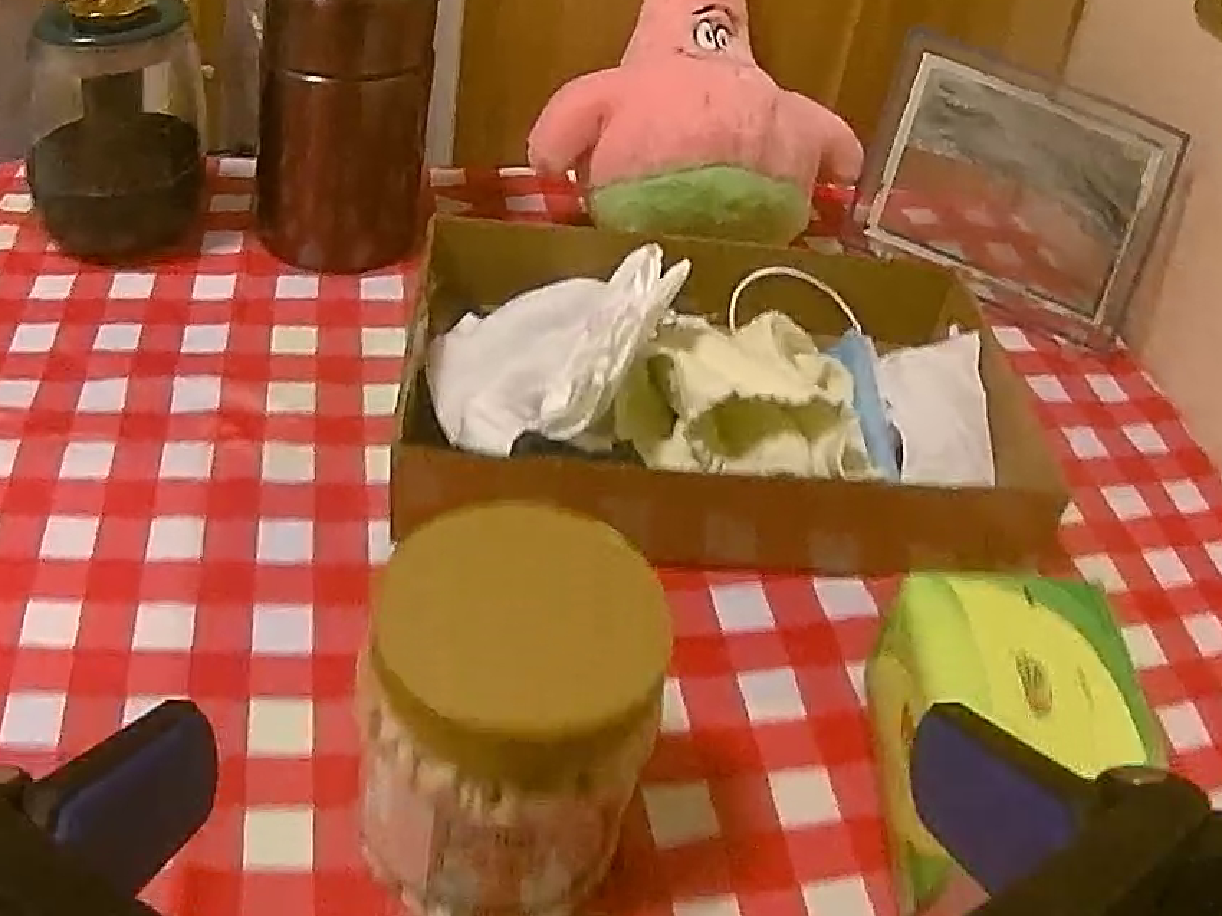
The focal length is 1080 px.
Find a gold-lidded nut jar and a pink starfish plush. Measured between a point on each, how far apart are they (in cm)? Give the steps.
Gold-lidded nut jar: pixel (518, 655), depth ≈ 28.8 cm
Pink starfish plush: pixel (677, 141), depth ≈ 61.2 cm
Gap in the image plane ≈ 25.1 cm
Depth gap = 61.2 - 28.8 = 32.4 cm
Straight-line distance = sqrt(gap in the image plane^2 + depth gap^2) = sqrt(25.1^2 + 32.4^2) = 41.0 cm
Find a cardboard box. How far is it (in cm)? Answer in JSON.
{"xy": [685, 518], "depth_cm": 46.5}
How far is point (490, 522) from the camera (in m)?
0.323
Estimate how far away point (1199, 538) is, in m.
0.543
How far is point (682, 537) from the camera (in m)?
0.473
